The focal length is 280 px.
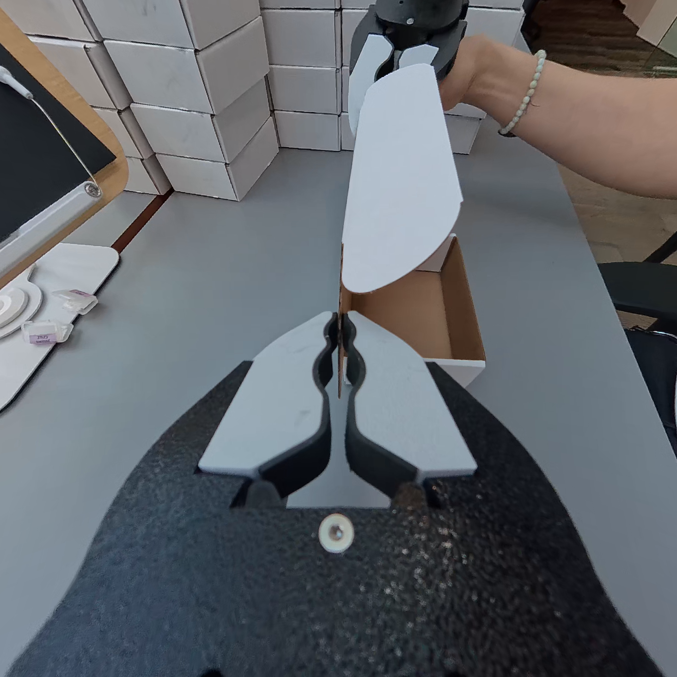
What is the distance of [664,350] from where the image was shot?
33.6 cm

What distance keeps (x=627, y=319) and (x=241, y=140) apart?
4.567 ft

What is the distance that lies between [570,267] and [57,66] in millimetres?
616

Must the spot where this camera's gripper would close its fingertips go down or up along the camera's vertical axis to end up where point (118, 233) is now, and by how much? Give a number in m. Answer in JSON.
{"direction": "up", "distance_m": 0.131}

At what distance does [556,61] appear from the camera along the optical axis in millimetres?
2896

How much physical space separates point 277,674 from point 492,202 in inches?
19.62

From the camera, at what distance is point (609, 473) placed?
219mm

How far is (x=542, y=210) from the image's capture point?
398 millimetres

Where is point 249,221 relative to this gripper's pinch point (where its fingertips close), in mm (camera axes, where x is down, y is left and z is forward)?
(-152, 123, 252)

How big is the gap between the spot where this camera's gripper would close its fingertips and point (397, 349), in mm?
50

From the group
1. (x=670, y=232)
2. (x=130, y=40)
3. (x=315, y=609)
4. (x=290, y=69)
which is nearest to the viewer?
(x=315, y=609)

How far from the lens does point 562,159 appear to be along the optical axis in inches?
12.87

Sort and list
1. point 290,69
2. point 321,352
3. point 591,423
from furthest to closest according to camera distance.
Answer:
point 290,69 → point 591,423 → point 321,352

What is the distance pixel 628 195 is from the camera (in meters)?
1.618

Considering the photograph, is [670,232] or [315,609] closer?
[315,609]

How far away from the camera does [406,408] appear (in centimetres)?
7.8

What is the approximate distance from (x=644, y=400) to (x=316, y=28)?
1.824 ft

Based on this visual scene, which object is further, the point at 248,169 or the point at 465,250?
the point at 248,169

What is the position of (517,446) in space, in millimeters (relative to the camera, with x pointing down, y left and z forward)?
(26, -43, 68)

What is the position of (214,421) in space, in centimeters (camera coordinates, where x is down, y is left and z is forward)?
(2.1, 3.2, 7.3)

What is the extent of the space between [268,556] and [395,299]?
0.925 feet

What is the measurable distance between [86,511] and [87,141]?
0.318m

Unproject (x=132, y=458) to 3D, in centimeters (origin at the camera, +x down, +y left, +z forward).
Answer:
(9.8, 16.8, 23.1)

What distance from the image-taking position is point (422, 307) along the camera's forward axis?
0.303 m

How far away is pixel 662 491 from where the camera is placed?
8.33 inches

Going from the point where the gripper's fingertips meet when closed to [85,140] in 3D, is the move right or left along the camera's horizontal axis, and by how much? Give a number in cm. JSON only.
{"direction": "left", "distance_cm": 23.2}

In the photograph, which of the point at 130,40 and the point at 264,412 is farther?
the point at 130,40
